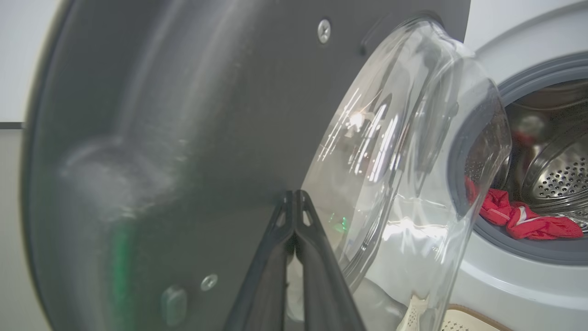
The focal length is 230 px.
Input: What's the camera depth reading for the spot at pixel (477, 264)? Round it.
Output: 45cm
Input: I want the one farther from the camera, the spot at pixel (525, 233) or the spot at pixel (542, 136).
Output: The spot at pixel (542, 136)
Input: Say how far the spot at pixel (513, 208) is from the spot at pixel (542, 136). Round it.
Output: 30cm
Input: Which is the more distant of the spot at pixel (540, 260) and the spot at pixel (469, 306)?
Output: The spot at pixel (469, 306)
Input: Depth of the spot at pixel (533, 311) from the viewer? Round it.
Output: 40cm
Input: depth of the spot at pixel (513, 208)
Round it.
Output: 44cm
